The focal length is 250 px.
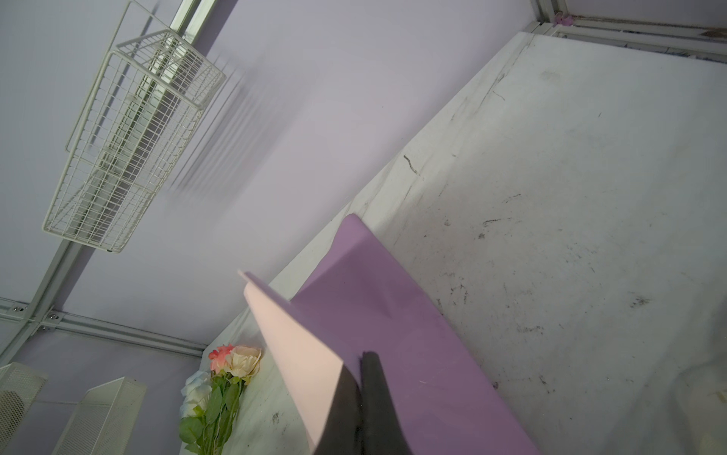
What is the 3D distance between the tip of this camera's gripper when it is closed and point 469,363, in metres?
0.229

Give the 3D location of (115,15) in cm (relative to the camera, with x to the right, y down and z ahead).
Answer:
(-32.8, -25.8, 34.4)

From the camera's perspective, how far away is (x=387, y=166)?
1.783ft

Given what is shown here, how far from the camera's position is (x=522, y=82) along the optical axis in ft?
1.281

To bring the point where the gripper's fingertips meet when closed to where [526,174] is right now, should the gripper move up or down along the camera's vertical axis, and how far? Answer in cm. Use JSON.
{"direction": "up", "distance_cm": 10.5}

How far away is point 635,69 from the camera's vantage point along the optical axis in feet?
0.939

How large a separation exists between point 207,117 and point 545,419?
1.934 ft

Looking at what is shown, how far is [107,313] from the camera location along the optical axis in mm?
681

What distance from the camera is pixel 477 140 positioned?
1.316 feet

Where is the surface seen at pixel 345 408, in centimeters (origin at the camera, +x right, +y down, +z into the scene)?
(-0.3, 4.7, 6.7)

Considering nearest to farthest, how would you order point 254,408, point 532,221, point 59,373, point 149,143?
1. point 532,221
2. point 149,143
3. point 254,408
4. point 59,373

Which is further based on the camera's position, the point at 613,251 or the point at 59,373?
the point at 59,373

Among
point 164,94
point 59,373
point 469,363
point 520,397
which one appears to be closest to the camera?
point 520,397

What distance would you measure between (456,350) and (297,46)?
474mm

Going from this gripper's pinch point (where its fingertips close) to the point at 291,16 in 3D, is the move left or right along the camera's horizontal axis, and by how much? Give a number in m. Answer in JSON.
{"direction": "left", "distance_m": 0.103}

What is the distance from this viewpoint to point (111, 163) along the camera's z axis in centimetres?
43.2

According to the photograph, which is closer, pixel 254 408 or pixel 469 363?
pixel 469 363

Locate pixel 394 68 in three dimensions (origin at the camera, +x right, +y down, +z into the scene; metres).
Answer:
(0.066, -0.258, 0.465)

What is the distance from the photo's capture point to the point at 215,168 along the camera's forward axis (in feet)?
1.679

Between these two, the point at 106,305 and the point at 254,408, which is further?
the point at 106,305

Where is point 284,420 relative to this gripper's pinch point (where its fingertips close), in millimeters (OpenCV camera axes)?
(-121, 258, 326)

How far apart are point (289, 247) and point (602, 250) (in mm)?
585

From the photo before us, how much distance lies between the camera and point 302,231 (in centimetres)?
63.5

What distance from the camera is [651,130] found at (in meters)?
0.252

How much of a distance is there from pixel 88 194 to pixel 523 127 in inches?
27.63

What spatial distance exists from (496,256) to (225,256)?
60.3 cm

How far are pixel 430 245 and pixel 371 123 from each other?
0.881 ft
